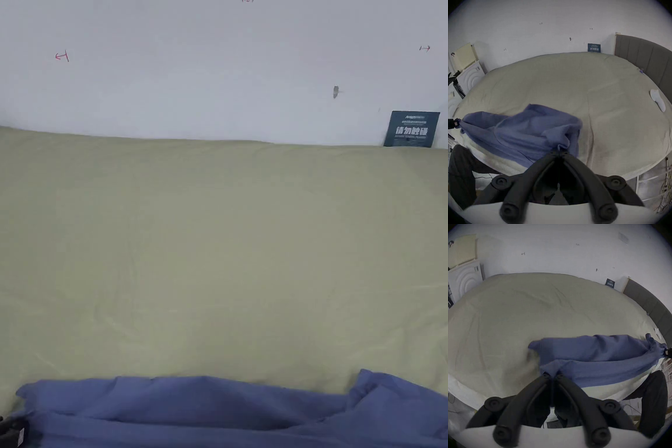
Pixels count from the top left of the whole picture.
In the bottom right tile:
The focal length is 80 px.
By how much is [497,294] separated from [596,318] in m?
0.483

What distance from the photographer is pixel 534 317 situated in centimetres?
24.1

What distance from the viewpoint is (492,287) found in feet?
1.268

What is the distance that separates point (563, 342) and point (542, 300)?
220 mm

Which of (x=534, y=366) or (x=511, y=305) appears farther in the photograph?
(x=511, y=305)

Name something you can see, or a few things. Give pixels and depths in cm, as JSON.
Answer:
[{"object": "shirt", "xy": [602, 354], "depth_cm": 17.3}]

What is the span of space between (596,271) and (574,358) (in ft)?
4.218

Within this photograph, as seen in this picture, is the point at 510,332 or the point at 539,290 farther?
the point at 539,290

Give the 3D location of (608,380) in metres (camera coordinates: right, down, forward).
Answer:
(0.112, 0.099, 0.151)

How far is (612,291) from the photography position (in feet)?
2.560

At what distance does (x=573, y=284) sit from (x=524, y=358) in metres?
0.641

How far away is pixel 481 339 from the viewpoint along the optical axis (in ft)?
0.525

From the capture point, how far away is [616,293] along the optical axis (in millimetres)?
783

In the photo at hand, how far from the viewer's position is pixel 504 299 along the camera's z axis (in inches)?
11.34

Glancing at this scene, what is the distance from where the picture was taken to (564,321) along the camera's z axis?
0.253 m

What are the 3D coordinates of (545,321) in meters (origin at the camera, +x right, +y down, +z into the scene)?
(-0.043, -0.041, 0.237)

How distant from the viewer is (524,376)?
0.143 m

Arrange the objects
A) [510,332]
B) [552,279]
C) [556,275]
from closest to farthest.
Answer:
[510,332] → [552,279] → [556,275]
